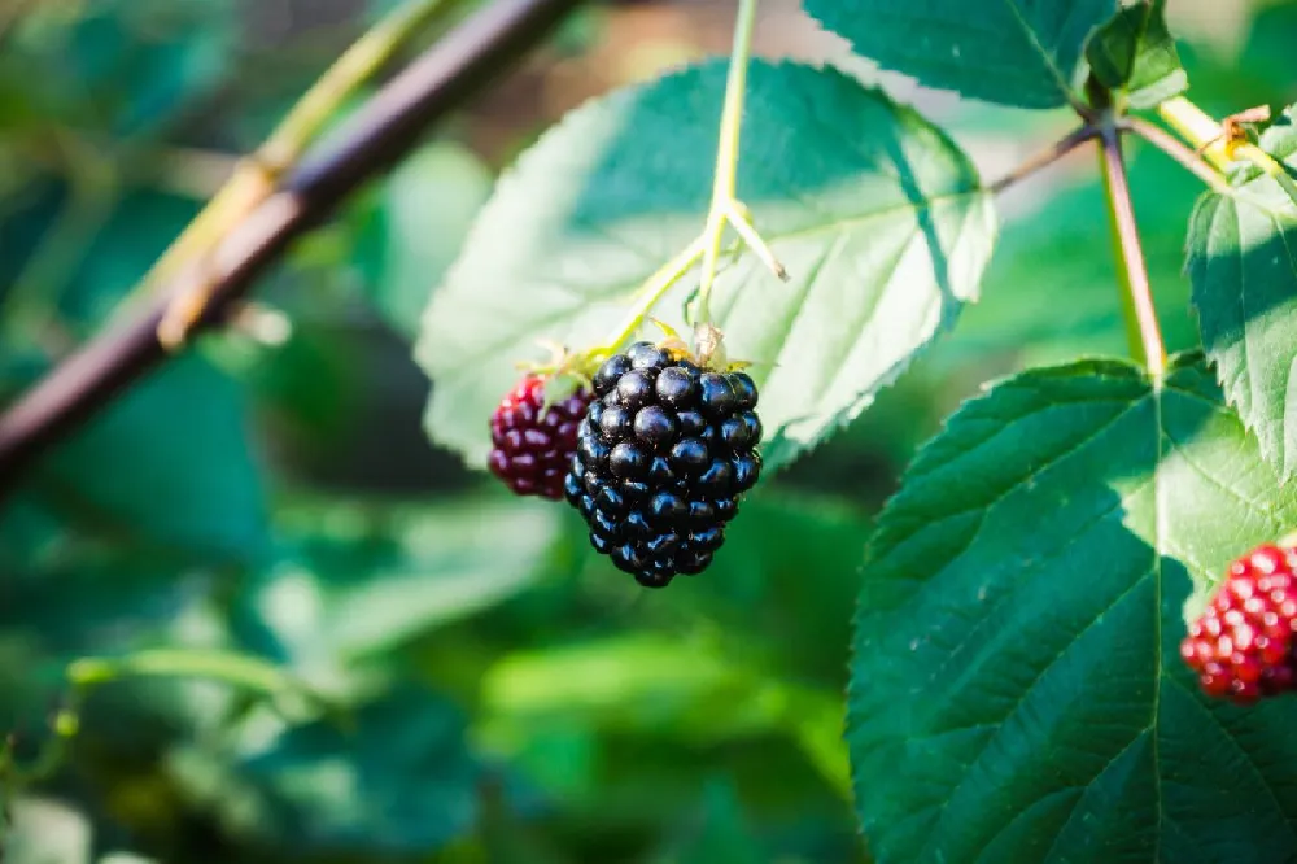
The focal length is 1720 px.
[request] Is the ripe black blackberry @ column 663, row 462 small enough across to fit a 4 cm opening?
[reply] Yes
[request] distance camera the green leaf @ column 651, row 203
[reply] ~20.2 cm
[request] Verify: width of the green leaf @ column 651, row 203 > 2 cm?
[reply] Yes
